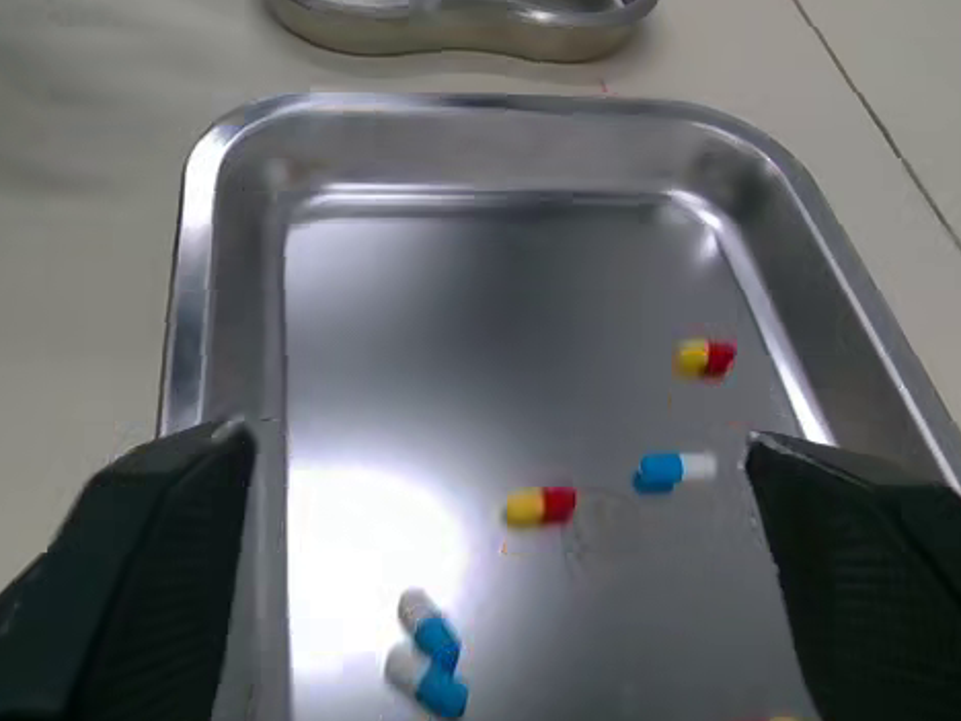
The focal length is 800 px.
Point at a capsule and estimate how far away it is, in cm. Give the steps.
Position in the image: (534, 506)
Edges: (506, 507), (573, 507)
Span in pixels = 573 - 506 = 67 px
True span ≈ 2.0 cm
Depth = focal length · true span / span in pixels = 800 · 2.0 / 67 = 23.9 cm
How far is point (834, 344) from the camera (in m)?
0.255
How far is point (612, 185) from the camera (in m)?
0.288
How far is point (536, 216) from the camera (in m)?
0.292
